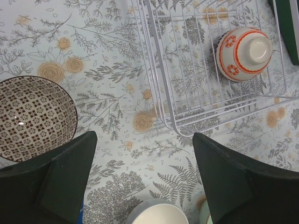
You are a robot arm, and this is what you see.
straight-line distance the dark grey patterned bowl located at (x=32, y=116) to the point at (x=158, y=130)	223 mm.
depth to the dark grey patterned bowl located at (x=32, y=116)	286 mm.
the point at (x=158, y=130) camera distance	373 mm.
the point at (x=43, y=149) range from camera	268 mm.
the point at (x=248, y=24) depth value	456 mm.
